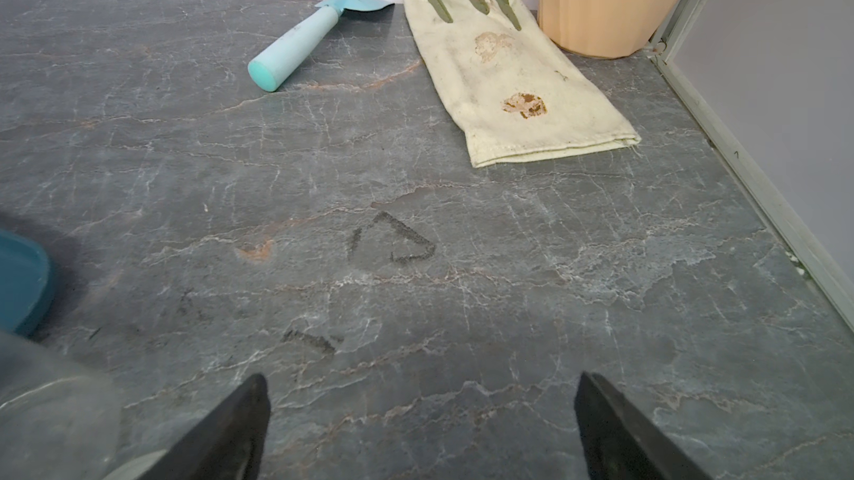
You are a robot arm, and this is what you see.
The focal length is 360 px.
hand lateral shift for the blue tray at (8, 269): left: 21 cm
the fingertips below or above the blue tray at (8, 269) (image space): below
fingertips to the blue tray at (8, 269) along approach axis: 8 cm
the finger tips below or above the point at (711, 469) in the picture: above
